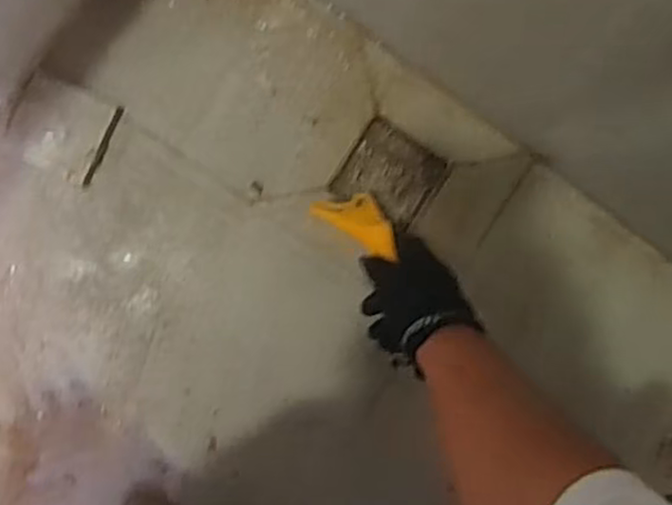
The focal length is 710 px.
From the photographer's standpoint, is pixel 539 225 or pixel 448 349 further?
pixel 539 225

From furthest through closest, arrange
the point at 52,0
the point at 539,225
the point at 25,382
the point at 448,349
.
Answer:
the point at 539,225 > the point at 25,382 > the point at 52,0 > the point at 448,349

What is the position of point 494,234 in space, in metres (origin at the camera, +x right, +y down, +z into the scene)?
(0.166, -0.018, 0.746)

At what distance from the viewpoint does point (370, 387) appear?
0.726 m

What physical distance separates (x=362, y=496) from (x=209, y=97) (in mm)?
435

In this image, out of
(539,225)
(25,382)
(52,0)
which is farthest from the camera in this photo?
(539,225)

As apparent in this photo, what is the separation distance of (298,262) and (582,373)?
0.327m

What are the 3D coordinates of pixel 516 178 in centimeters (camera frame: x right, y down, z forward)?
(19.1, -7.8, 75.0)

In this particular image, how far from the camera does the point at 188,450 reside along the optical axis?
711 mm

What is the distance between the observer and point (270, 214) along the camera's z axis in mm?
716

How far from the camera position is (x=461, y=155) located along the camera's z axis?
2.456ft

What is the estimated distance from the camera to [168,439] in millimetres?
709

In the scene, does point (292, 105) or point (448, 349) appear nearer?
point (448, 349)

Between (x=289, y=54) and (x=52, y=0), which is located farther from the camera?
(x=289, y=54)

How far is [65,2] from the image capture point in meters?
0.630

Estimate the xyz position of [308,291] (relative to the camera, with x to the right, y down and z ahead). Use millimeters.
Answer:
(-28, 40, 718)

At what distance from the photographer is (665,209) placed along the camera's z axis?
2.016ft

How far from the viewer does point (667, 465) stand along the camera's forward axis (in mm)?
762

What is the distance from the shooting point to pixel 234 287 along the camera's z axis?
2.342 feet

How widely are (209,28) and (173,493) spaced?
46.3 cm

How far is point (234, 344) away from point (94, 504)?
0.681ft

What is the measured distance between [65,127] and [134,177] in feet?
0.255

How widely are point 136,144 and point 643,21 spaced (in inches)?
18.74
